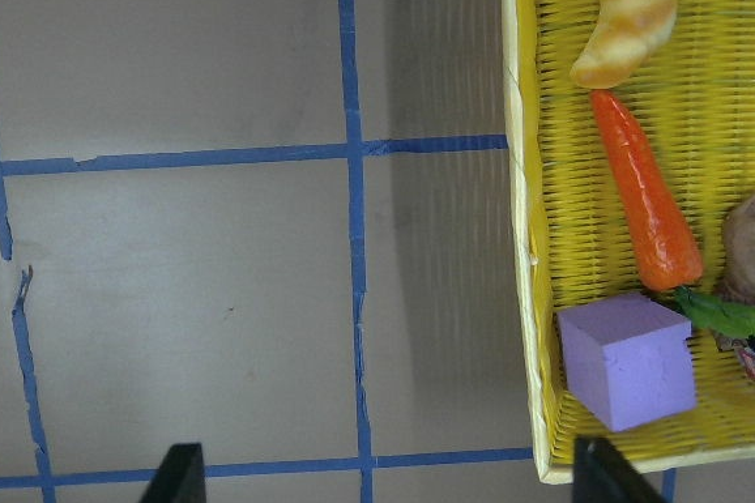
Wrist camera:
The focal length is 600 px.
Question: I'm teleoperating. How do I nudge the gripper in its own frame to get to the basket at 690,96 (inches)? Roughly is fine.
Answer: Move the gripper 9 inches to the right, 5 inches up and 10 inches forward.

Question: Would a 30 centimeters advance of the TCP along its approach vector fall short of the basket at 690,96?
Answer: No.

